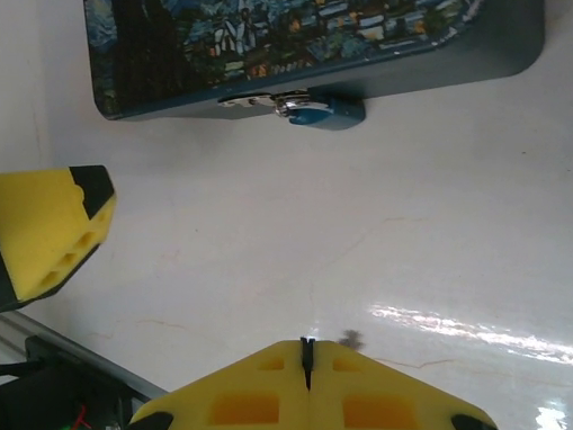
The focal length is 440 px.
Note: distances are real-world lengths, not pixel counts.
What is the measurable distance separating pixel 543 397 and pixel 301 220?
0.130 m

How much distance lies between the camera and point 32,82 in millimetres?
426

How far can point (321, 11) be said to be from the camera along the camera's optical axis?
11.8cm

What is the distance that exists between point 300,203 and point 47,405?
1.050ft

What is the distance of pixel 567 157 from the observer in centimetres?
14.8

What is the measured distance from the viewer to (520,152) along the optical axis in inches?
6.19

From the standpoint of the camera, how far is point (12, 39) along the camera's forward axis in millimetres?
442

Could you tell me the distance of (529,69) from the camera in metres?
0.152

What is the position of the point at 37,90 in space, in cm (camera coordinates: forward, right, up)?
(41.9, -23.3, 11.7)

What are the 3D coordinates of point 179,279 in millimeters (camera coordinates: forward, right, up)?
(309, -73, -44)

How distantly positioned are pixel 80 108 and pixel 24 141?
0.130m

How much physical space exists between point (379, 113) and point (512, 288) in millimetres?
90

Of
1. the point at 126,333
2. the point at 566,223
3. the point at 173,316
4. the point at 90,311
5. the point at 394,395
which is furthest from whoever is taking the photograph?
the point at 90,311

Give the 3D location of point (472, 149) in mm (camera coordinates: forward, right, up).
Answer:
(168, 72, 26)

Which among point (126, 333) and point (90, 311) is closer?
point (126, 333)

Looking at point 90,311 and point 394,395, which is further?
point 90,311

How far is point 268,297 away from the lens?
25.3 cm

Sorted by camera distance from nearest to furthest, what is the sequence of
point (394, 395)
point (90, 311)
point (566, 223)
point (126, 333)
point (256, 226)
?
1. point (394, 395)
2. point (566, 223)
3. point (256, 226)
4. point (126, 333)
5. point (90, 311)

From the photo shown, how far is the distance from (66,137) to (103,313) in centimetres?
15.7

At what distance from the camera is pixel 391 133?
19.0 cm

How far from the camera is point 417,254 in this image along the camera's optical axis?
190mm

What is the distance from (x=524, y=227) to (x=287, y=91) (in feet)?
0.328

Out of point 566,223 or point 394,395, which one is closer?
point 394,395
